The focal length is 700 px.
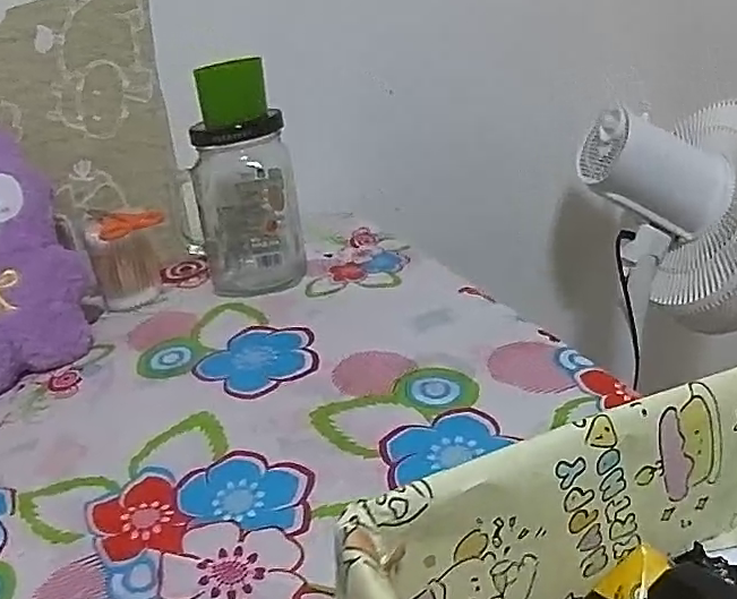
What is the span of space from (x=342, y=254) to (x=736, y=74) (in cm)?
71.4

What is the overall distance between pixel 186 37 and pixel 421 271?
30.9 cm

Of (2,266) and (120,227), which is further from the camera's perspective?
(120,227)

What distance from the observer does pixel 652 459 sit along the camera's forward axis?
0.22 metres

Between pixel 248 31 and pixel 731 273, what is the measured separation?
0.54 metres

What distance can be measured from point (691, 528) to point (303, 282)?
0.39 meters

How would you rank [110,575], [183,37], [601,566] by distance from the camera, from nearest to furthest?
1. [601,566]
2. [110,575]
3. [183,37]

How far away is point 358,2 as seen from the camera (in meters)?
0.66

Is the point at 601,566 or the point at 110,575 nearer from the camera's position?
the point at 601,566

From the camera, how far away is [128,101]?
1.965 feet

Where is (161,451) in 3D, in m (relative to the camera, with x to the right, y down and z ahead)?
(-0.121, 0.084, 0.386)

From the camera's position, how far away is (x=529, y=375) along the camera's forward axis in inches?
16.51

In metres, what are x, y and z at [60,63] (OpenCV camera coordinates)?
(-0.267, -0.226, 0.557)

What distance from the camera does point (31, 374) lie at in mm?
501

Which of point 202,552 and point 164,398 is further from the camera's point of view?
point 164,398

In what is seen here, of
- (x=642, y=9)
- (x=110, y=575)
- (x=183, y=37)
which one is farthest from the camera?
(x=642, y=9)

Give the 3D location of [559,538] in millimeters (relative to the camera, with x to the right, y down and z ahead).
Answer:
(63, 76, 211)

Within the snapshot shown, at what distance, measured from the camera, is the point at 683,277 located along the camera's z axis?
0.73 m

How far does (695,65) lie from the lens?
2.879 ft

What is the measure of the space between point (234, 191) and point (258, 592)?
330 mm

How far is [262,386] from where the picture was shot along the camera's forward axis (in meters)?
0.44

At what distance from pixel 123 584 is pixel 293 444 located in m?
0.12

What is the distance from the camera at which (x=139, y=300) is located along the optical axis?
0.58 m
